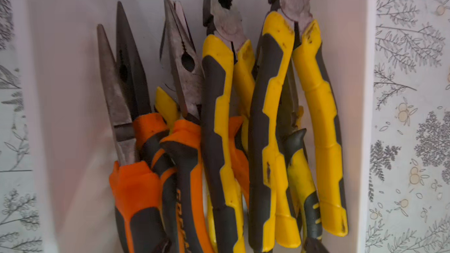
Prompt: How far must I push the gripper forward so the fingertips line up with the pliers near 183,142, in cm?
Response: 3.9 cm

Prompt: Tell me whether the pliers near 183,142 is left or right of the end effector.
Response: Left

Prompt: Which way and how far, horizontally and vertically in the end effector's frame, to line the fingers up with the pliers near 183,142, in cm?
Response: Left by 3.4 cm and up by 2.5 cm

